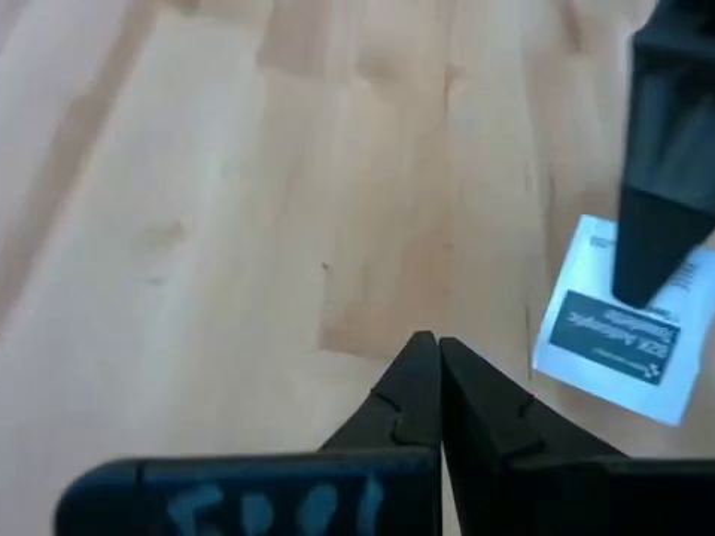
### Where along the depth axis is pixel <379, 84>, counting from the camera? [cm] Roughly is fine.
About 22 cm.

### Where along the depth axis is the packet at pixel <632, 341>, counting from the camera? [cm] Roughly is fine.
About 15 cm.

### Where along the depth axis is pixel <242, 212>, counting from the camera? [cm] Roughly is fine.
About 18 cm.

### Where along the depth axis is pixel <109, 213>, counting from the camera? [cm] Roughly is fine.
About 16 cm.

### Where along the depth axis is pixel <24, 200>, counting from the camera? [cm] Roughly is fine.
About 16 cm.

### Where along the depth axis is pixel <531, 158>, counting from the camera? [cm] Roughly is fine.
About 22 cm.

